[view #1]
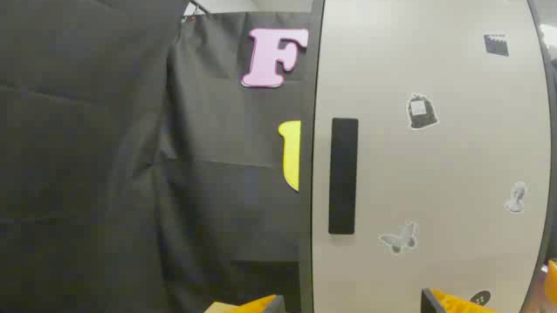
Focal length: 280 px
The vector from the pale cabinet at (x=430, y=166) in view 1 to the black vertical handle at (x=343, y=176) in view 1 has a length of 108 millimetres.
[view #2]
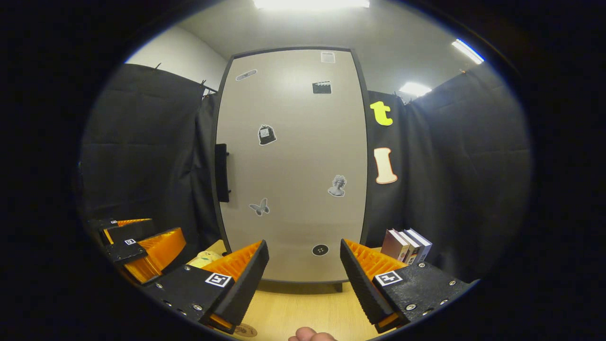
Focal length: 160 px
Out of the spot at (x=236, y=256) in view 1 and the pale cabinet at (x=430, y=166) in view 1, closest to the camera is the pale cabinet at (x=430, y=166) in view 1.
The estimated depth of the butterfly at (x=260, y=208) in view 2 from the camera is 336 millimetres.
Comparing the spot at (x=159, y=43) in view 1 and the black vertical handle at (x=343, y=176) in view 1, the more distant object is the spot at (x=159, y=43) in view 1.
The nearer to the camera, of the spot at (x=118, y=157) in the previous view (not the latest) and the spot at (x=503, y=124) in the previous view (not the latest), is the spot at (x=503, y=124) in the previous view (not the latest).
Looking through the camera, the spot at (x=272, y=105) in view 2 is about 314 millimetres away.
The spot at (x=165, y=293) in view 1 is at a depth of 928 millimetres.
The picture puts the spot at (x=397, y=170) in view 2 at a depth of 932 millimetres.
